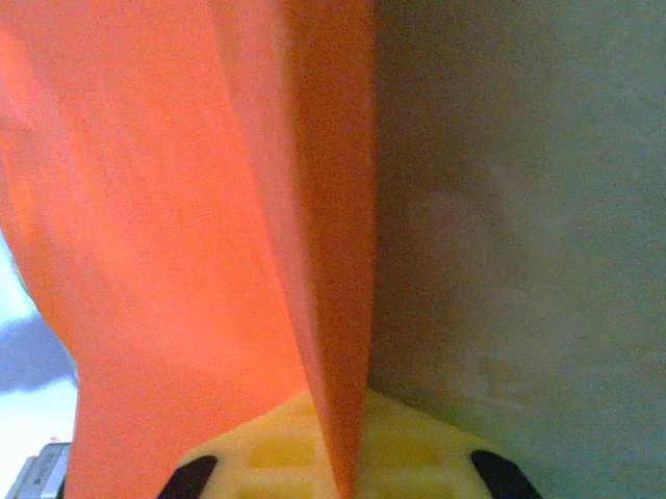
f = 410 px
i need the depth for the spot at pixel (430, 362)
Answer:
~75 millimeters
Please tell me the depth of the spot at pixel (356, 161) as seen from the camera.
Answer:
~69 millimeters
Compute the depth of the paper near (187, 229) in camera coordinates.
Answer:
~120 millimeters
What's the straight distance from the spot at pixel (430, 362) over to the paper near (187, 229)?
Answer:
~81 millimeters
Is the spot at pixel (469, 274) more distant from the camera than 38 millimeters?
Answer:
yes
Okay, how far behind the spot at pixel (377, 86) does the spot at pixel (215, 228) sit?
Answer:
~49 millimeters
What's the distance to the spot at pixel (455, 240) from the camera position?
Answer:
~63 millimeters
